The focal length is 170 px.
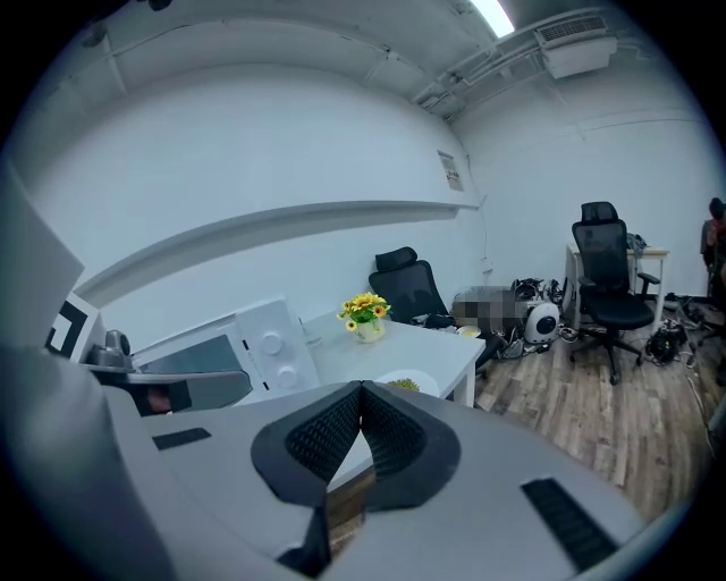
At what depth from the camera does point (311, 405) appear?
7.8cm

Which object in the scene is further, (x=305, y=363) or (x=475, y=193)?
(x=475, y=193)

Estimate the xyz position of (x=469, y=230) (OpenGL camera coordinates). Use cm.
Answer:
(148.7, 90.1, -210.7)

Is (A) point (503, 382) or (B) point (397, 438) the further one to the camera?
(A) point (503, 382)

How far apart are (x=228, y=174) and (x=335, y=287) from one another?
99.9 cm

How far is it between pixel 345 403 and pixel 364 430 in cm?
2.9

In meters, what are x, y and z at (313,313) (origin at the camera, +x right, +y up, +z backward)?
(-0.339, -0.129, -1.143)

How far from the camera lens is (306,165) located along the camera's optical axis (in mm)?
943

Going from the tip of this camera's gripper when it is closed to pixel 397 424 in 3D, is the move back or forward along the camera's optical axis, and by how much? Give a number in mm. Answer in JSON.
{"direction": "back", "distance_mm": 34}

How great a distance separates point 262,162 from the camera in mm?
802

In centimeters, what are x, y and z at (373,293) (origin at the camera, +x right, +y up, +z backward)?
(8.3, 1.2, -134.6)

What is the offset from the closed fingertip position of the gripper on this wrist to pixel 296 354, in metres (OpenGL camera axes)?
(-0.122, -0.063, -0.204)

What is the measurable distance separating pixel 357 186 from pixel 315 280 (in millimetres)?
756

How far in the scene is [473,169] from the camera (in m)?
2.052

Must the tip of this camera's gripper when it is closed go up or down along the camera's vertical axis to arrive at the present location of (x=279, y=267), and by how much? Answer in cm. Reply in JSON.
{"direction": "up", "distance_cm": 23.0}

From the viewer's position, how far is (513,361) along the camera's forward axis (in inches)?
42.68

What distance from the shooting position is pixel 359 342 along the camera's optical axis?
24.48 inches

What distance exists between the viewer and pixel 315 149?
0.964m

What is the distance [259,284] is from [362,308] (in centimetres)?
76.4

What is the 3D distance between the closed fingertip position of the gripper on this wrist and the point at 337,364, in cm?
43.7

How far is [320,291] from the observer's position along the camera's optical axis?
1.164m

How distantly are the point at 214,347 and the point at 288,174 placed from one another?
1.071m

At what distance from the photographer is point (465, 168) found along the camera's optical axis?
2.032 meters

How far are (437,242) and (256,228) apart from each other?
5.692 feet

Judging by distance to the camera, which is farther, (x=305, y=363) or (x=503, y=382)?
(x=503, y=382)

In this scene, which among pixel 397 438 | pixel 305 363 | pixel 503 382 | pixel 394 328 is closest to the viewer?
pixel 397 438

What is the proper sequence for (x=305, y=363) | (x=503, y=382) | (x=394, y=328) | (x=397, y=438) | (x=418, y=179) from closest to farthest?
(x=397, y=438) < (x=305, y=363) < (x=394, y=328) < (x=503, y=382) < (x=418, y=179)
